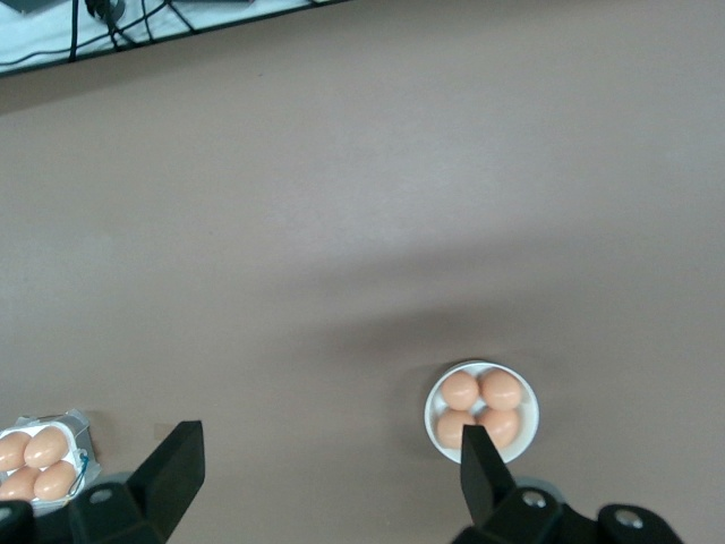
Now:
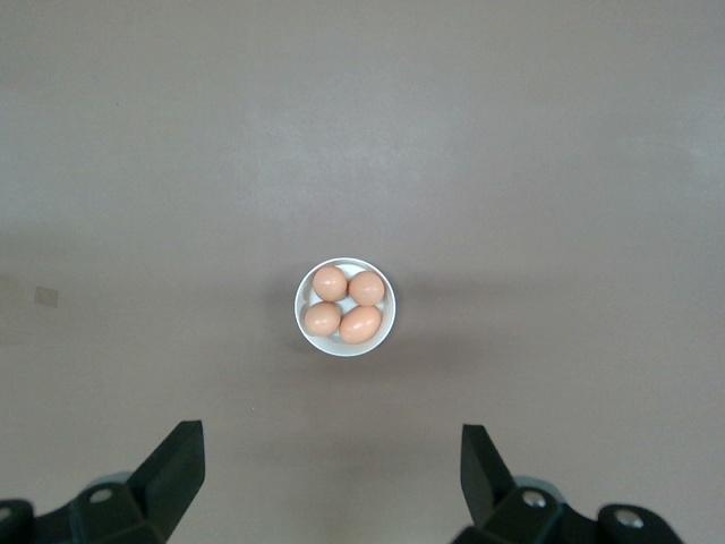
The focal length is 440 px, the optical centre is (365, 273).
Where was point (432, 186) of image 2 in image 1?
[553, 265]
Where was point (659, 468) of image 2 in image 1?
out of view
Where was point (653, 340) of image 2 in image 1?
out of view
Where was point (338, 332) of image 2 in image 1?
hidden
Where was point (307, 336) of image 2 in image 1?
[444, 449]
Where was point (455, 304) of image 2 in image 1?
[597, 388]
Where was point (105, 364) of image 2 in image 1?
[232, 493]
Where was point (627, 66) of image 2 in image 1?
out of view
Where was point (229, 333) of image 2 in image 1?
[354, 448]
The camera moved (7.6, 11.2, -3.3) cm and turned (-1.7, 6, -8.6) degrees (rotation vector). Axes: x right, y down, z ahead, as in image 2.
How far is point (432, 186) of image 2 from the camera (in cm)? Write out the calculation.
Match in image 1: (553, 265)
Lens distortion: small
Without the rotation = (553, 265) rotated by (1.7, -6, 8.6) degrees = (501, 276)
Shift in y = 276 - 186 = 90 px
Pixels from centre = 276 - 273 = 3 px
Depth = (focal length * move down - pixels from centre * move ahead) / shift = (440 * 11.2 - 3 * (-3.3)) / 90 = (4928 - (-9.9)) / 90 = 4937.9 / 90 = 54.9 cm
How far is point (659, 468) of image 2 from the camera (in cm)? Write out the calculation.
Match in image 1: out of view, so can't triangulate
Estimated depth ≈ 59.6 cm
